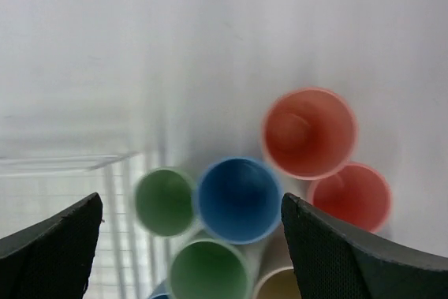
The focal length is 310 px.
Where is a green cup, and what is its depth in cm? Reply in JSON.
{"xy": [212, 274], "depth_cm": 40.2}
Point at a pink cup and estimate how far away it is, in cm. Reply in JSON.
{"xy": [356, 196], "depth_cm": 35.5}
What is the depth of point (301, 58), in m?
0.402
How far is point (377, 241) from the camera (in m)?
0.088
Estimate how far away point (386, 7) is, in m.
0.382
